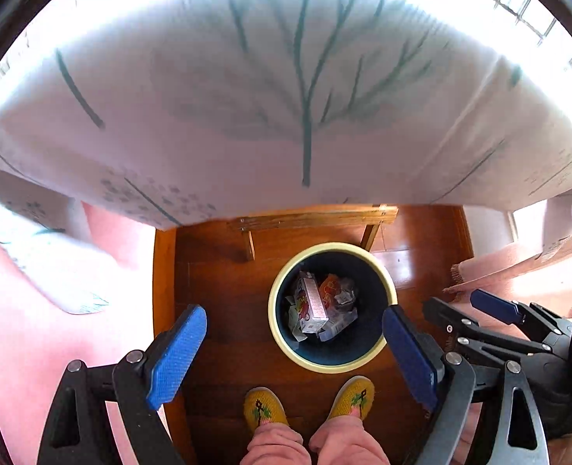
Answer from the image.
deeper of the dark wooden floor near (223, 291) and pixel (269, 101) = dark wooden floor near (223, 291)
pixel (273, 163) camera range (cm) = 11
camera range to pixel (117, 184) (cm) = 11
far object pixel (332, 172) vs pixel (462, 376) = pixel (332, 172)
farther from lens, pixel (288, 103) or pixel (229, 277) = pixel (229, 277)
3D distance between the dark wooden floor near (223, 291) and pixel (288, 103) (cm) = 62
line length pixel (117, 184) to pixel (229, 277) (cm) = 56
